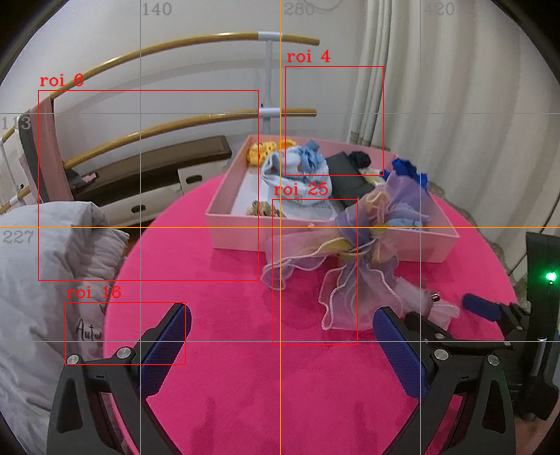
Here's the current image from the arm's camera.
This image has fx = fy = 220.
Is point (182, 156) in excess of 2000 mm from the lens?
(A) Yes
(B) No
B
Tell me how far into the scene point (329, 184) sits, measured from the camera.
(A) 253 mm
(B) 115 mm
A
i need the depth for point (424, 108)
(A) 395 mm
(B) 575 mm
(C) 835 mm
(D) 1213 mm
C
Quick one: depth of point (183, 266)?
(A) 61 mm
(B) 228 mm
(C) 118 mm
B
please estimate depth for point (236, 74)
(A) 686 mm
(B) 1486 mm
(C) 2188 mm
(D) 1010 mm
D
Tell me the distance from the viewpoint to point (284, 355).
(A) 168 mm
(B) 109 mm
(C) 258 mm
A
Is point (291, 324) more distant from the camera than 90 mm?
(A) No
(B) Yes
B
